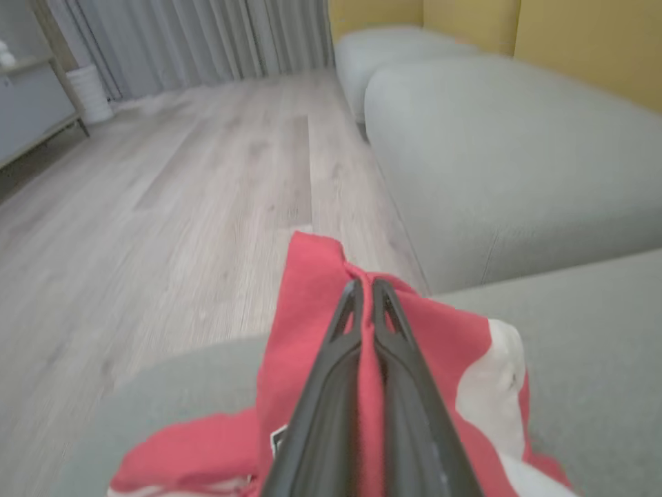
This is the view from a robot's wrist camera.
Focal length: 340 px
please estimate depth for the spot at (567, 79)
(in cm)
89.7 centimeters
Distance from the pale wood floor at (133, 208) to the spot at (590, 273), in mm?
1576 millimeters
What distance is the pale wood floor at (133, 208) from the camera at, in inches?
57.5 inches
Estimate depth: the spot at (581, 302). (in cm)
28.7 centimeters
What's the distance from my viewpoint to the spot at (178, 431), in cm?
19.3 centimeters
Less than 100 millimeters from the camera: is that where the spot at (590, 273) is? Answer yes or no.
No
